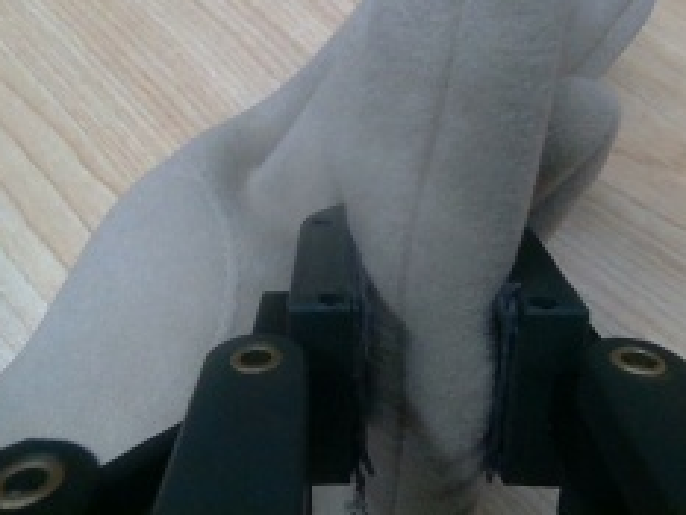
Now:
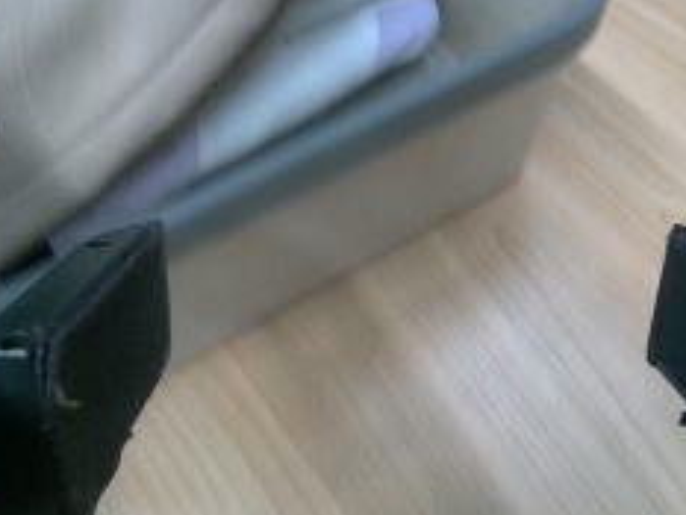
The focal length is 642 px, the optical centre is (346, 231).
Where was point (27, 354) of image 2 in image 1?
on the gripper
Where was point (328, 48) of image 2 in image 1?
out of view
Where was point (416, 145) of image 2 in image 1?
out of view
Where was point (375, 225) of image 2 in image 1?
out of view
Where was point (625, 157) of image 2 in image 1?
out of view
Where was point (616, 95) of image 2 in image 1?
out of view
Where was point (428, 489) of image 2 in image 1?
[53, 13]
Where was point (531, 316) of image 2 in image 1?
out of view
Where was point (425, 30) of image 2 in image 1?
out of view
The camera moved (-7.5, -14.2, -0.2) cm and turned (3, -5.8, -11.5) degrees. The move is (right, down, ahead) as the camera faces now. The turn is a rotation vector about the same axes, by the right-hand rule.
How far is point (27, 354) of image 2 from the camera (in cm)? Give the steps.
Same point in image 1: it moves with the camera, so can't triangulate
Depth ≈ 6.2 cm
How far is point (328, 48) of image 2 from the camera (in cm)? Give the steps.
Same point in image 1: out of view, so can't triangulate
Depth ≈ 19.8 cm
